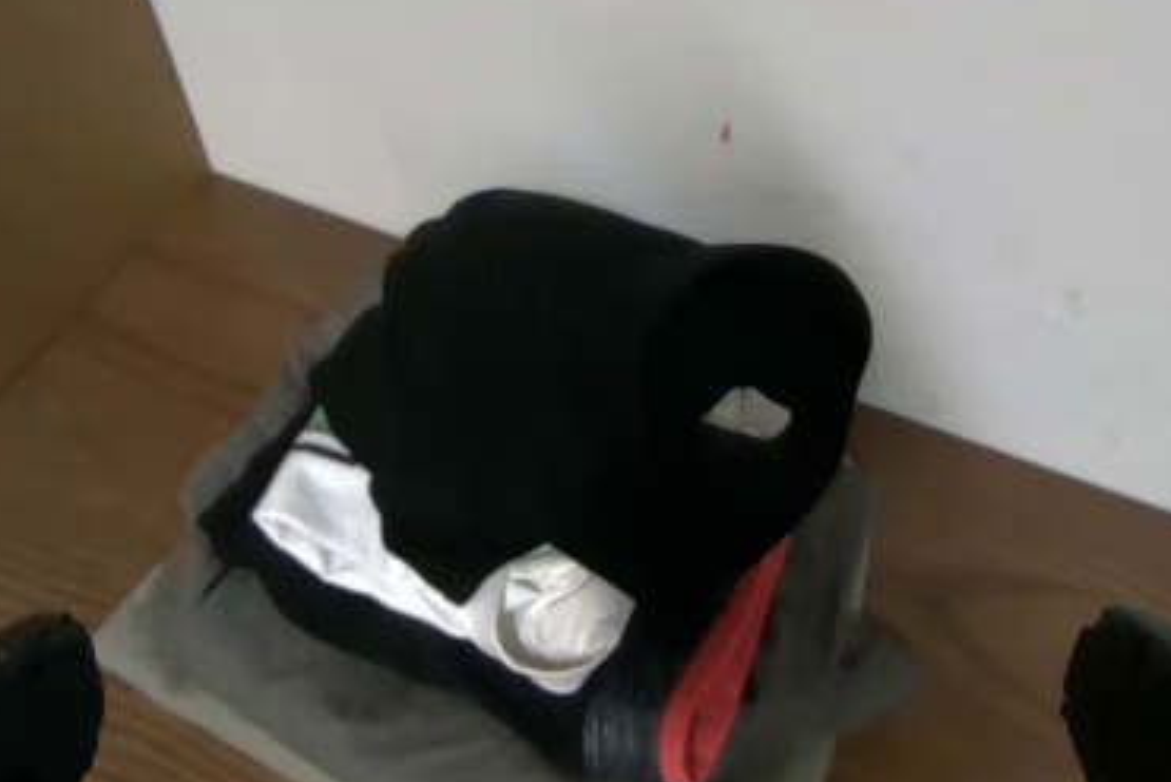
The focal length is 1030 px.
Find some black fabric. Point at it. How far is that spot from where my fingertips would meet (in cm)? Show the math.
Where the fingertips would meet: pixel (581, 662), depth: about 9.5 cm
Black fabric: pixel (542, 356), depth: about 44.9 cm
Ahead = object depth - fingertip depth = 44.9 - 9.5 = 35.4 cm
Right of the fingertips: about -2.1 cm
Down from the fingertips: about -0.9 cm
Distance = sqrt(ahead^2 + right^2 + down^2) = sqrt(35.4^2 + (-2.1)^2 + (-0.9)^2) = 35.5 cm
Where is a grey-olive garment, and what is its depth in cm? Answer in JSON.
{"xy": [375, 739], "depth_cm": 43.2}
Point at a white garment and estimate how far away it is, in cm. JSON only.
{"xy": [542, 615], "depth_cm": 43.1}
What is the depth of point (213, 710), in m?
0.474
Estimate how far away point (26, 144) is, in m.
0.546
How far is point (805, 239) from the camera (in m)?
0.532
